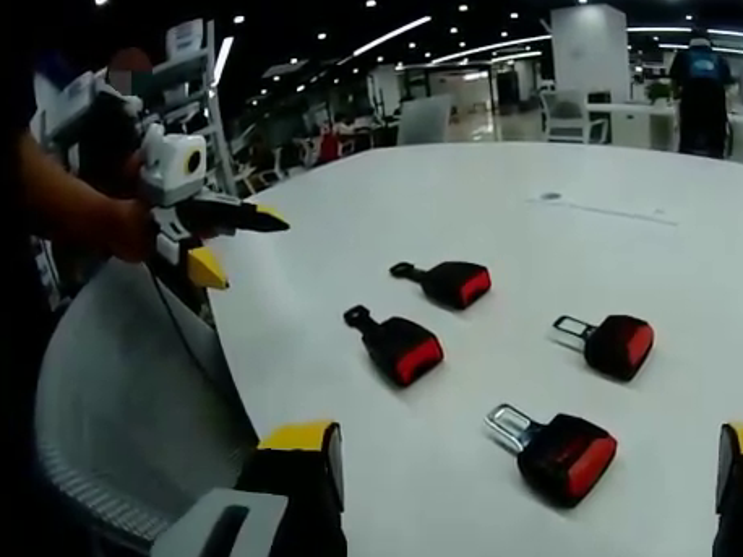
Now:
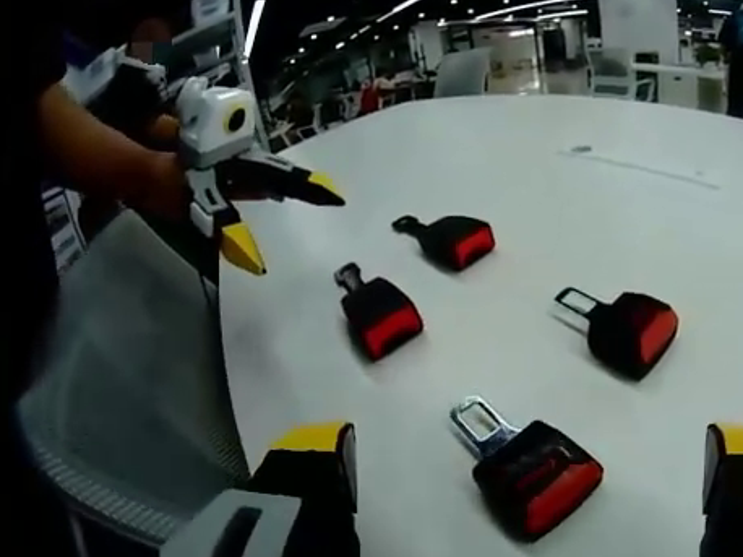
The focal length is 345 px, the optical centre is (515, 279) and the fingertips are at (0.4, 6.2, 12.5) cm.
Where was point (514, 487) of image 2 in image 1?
[553, 463]
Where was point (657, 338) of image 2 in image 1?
[640, 348]
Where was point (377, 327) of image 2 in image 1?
[405, 358]
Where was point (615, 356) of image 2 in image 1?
[608, 364]
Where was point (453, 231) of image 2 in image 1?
[454, 275]
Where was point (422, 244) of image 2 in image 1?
[423, 287]
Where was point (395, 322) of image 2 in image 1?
[420, 353]
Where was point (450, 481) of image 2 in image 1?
[493, 473]
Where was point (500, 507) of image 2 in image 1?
[541, 484]
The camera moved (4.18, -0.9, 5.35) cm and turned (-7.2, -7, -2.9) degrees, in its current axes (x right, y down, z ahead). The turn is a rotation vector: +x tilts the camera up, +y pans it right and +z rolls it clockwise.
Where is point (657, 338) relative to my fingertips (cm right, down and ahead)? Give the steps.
Same point in image 1: (640, 348)
Lens distortion: small
With the camera's turn undone = (640, 348) rotated by (7.2, 7, 2.9) degrees = (684, 314)
Shift in x = 684 - 657 = 27 px
Pixels from centre = 684 - 515 = 169 px
Depth = (focal length × move right - pixels from centre × move ahead) / shift = (345 × 4.18 - 169 × 5.35) / 27 = (1442.1 - 904.15) / 27 = 537.95 / 27 = 19.9 cm
Right of the camera ≈ 8.9 cm
Down from the camera ≈ 3.7 cm
Offset = (right, down, depth) - fingertips = (8.9, 3.7, 19.9) - (0.4, 6.2, 12.5) = (8.5, -2.5, 7.4) cm
Is that point where the fingertips would close? no
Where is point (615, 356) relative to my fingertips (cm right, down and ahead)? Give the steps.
Same point in image 1: (608, 364)
Lens distortion: small
With the camera's turn undone = (608, 364) rotated by (7.2, 7, 2.9) degrees = (649, 327)
Shift in x = 649 - 615 = 34 px
Pixels from centre = 649 - 515 = 134 px
Depth = (focal length × move right - pixels from centre × move ahead) / shift = (345 × 4.18 - 134 × 5.35) / 34 = (1442.1 - 716.9) / 34 = 725.2 / 34 = 21.3 cm
Right of the camera ≈ 6.5 cm
Down from the camera ≈ 5.0 cm
Offset = (right, down, depth) - fingertips = (6.5, 5.0, 21.3) - (0.4, 6.2, 12.5) = (6.1, -1.2, 8.8) cm
Is that point where the fingertips would close? no
